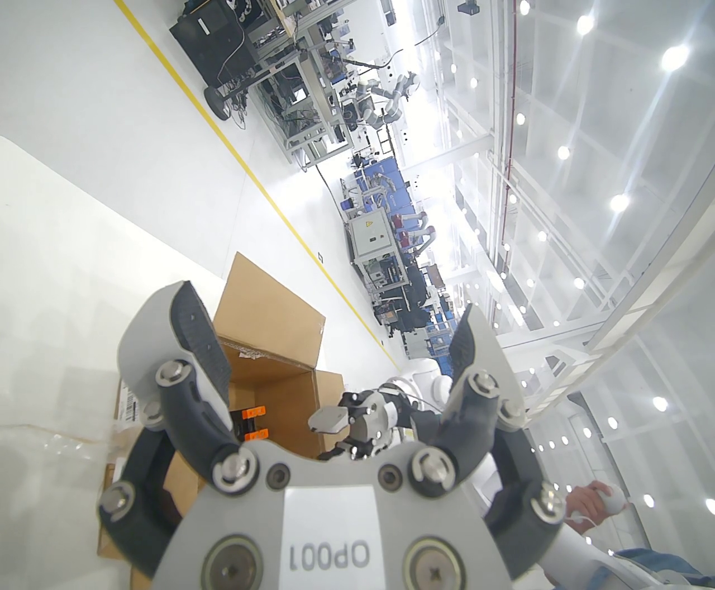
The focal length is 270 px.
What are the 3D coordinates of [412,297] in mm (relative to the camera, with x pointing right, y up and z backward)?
(1433, -137, -5262)

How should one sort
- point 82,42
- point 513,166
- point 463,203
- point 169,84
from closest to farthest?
point 82,42 → point 169,84 → point 513,166 → point 463,203

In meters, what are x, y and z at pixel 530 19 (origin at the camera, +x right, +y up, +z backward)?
(2.687, 3.804, -3.334)

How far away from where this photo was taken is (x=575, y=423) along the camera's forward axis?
5.891 metres

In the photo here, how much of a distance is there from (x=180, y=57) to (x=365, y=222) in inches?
139.43

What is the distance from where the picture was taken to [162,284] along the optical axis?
0.482 meters

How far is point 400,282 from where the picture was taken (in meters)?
4.990

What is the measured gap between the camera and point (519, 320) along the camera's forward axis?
20.601 ft

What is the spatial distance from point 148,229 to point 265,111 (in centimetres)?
266.7

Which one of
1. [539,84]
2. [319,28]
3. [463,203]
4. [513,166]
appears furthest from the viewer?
[463,203]

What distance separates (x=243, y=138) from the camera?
7.921 ft

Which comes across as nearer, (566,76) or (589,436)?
(566,76)

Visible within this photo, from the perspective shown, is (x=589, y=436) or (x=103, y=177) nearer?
(x=103, y=177)

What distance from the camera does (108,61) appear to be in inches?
46.67

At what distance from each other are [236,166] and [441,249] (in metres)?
5.646

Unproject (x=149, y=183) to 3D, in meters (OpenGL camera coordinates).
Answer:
(-0.942, 0.528, -1.282)

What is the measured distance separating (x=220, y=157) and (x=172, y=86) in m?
0.499

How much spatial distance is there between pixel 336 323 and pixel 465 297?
4.771 meters

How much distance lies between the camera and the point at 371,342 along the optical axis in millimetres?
4388

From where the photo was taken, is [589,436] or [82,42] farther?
[589,436]

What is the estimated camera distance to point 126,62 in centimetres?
129.8

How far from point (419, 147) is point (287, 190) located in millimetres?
4546

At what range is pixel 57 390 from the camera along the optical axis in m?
0.294
